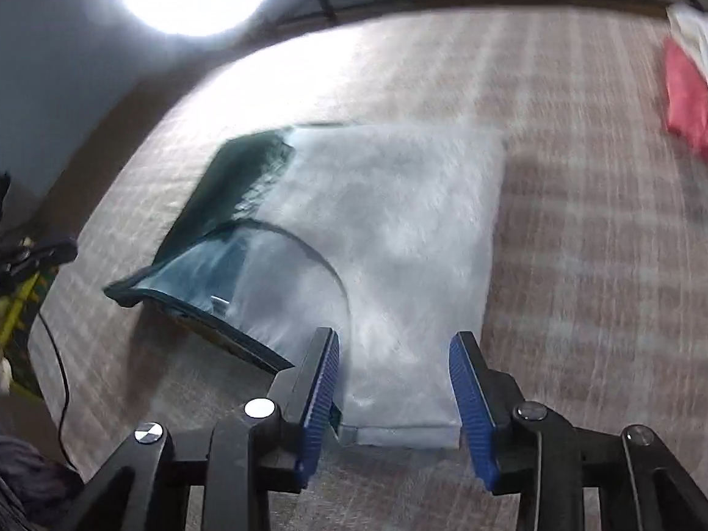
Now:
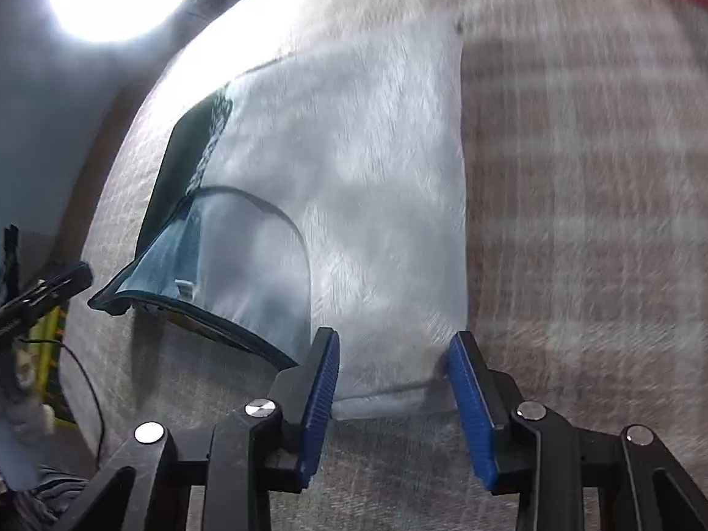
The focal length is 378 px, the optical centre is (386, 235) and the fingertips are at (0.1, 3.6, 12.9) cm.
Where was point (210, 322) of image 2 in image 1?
[243, 342]
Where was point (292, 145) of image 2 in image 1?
[347, 208]
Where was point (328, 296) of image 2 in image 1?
[366, 345]
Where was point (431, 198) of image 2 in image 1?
[462, 285]
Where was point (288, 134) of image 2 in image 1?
[344, 197]
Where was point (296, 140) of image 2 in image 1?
[351, 204]
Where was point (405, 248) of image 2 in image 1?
[435, 319]
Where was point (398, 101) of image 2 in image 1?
[447, 196]
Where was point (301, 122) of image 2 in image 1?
[357, 189]
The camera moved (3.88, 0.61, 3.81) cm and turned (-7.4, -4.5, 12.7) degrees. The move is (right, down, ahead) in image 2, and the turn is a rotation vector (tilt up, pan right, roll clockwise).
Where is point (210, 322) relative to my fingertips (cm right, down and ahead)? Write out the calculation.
Match in image 1: (243, 342)
Lens distortion: too large to triangulate
Estimated depth: about 16.8 cm
Right of the camera: about -8.7 cm
Down from the camera: about 4.3 cm
Offset = (right, down, depth) - fingertips = (-8.7, 4.3, 16.8) - (0.1, 3.6, 12.9) = (-8.8, 0.7, 3.9) cm
Between the fingers? no
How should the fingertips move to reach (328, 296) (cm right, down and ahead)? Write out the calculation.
Match in image 1: (366, 345)
Lens distortion: small
Corrected for the turn = (366, 345) rotated by (7.4, 4.5, -12.7) degrees = (414, 293)
Shift in x = 414 - 328 = 86 px
Pixels from centre = 414 - 386 = 28 px
Depth = (focal length * move right - pixels from centre * move ahead) / shift = (378 * 3.88 - 28 * 3.81) / 86 = (1466.64 - 106.68) / 86 = 1359.96 / 86 = 15.8 cm
Right of the camera = (x - centre x) * depth / focal length = (328 - 386) * 15.8 / 378 = -2.4 cm
Down from the camera = (y - centre y) * depth / focal length = (296 - 235) * 15.8 / 378 = 2.5 cm
Offset = (right, down, depth) - fingertips = (-2.4, 2.5, 15.8) - (0.1, 3.6, 12.9) = (-2.5, -1.1, 2.9) cm
Between the fingers? no
